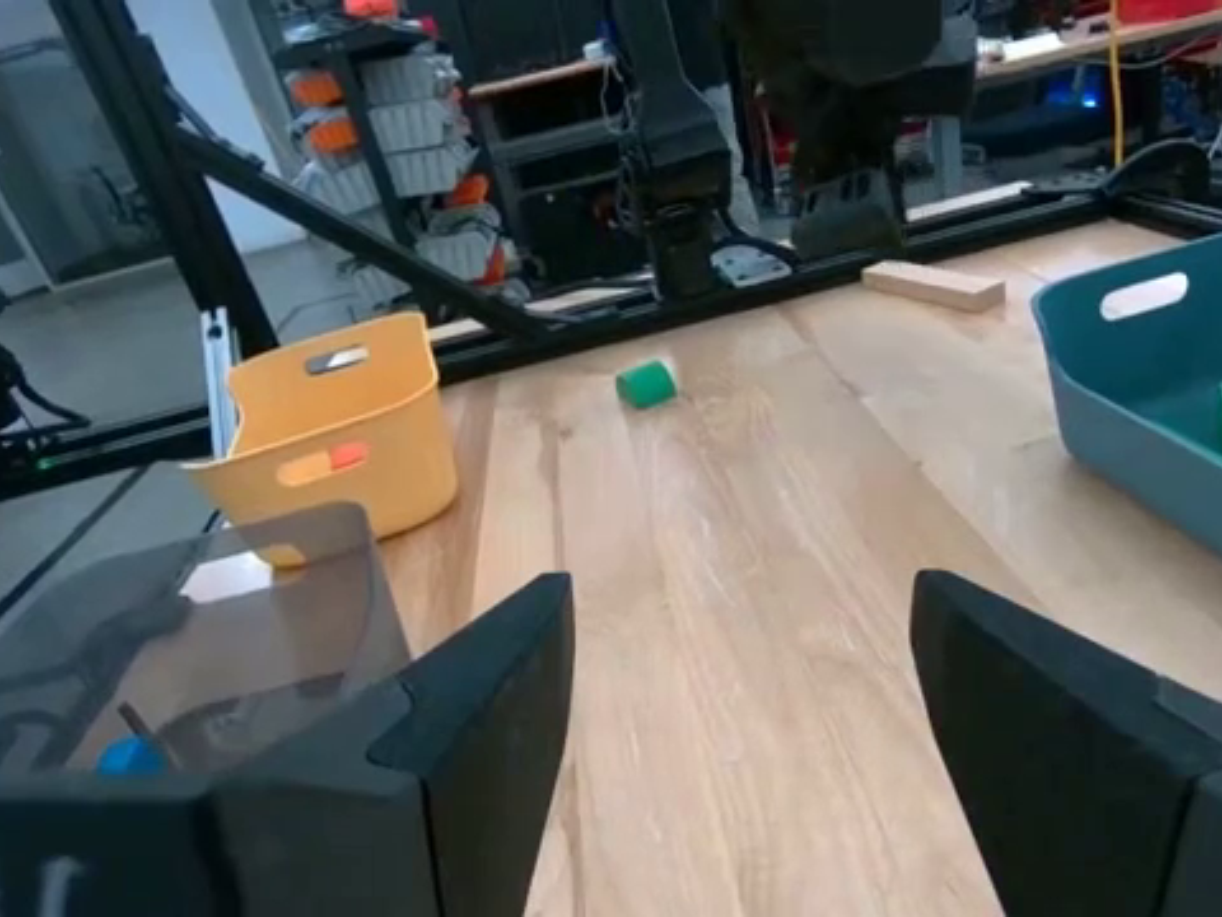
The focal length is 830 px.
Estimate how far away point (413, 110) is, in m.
2.46
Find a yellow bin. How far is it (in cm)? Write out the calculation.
Position in the image: (342, 441)
Edge pixels: (191, 475), (441, 413)
Apparent size = √((441 − 191)² + (475 − 413)²) = 258 px
Physical size ≈ 13.0 cm
Depth = focal length × physical size ÷ apparent size = 830 × 13.0 ÷ 258 = 41.8 cm
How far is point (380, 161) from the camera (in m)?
2.44
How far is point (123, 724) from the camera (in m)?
0.35
